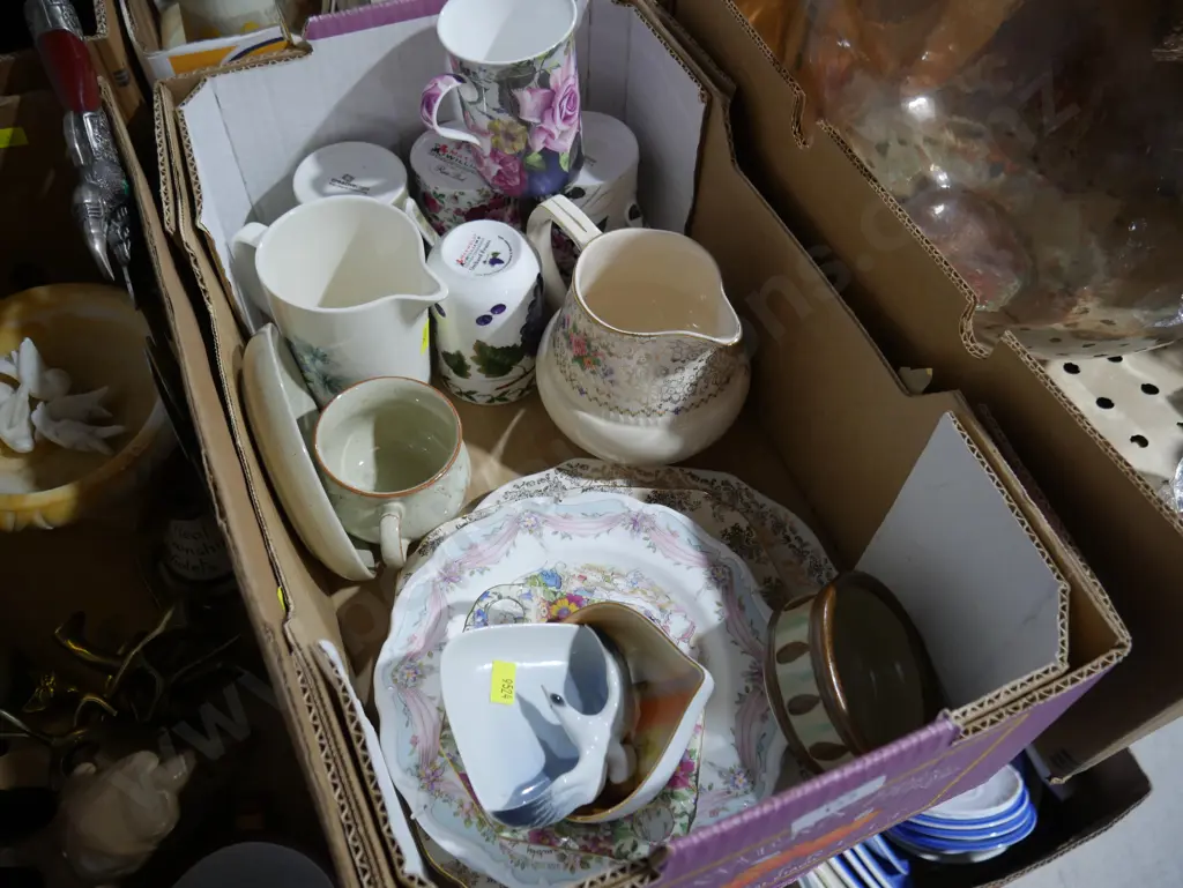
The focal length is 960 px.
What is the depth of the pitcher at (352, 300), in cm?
62.7
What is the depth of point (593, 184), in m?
0.65
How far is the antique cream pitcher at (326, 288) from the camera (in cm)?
62.7
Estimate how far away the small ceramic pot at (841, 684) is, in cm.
50.7
